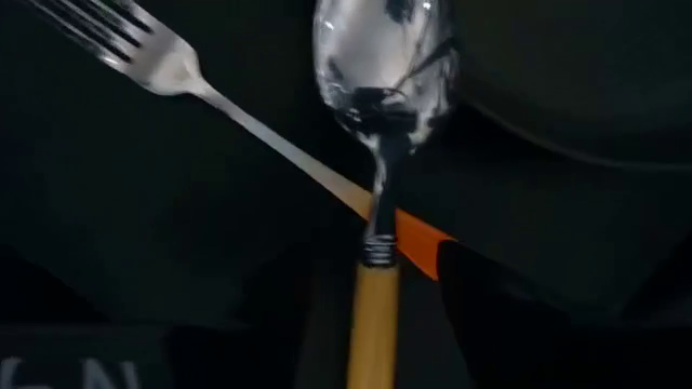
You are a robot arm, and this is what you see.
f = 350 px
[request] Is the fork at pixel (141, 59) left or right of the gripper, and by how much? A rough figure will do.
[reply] left by 84 millimetres
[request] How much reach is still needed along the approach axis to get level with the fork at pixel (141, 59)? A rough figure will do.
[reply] ~36 millimetres
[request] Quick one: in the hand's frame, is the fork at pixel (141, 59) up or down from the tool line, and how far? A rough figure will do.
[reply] up by 59 millimetres
